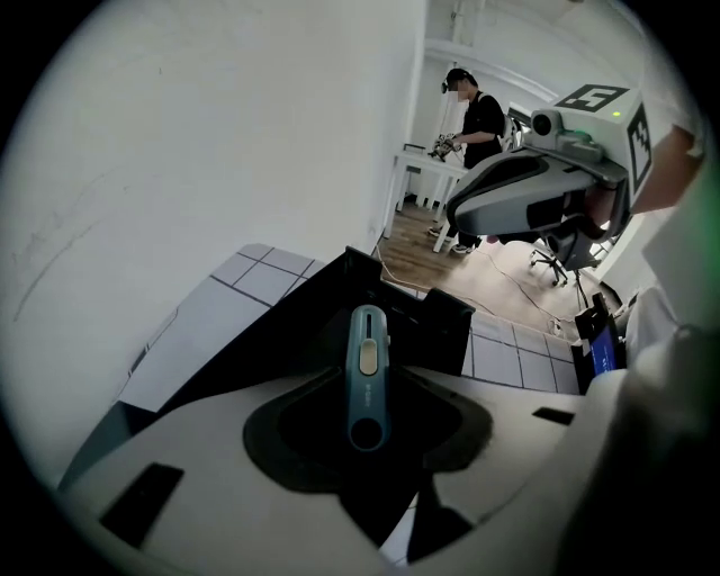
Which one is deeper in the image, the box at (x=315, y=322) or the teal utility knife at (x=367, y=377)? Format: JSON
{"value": "box"}
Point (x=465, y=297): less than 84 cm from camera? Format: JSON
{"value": false}
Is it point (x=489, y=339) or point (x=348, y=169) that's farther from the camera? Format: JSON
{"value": "point (x=348, y=169)"}
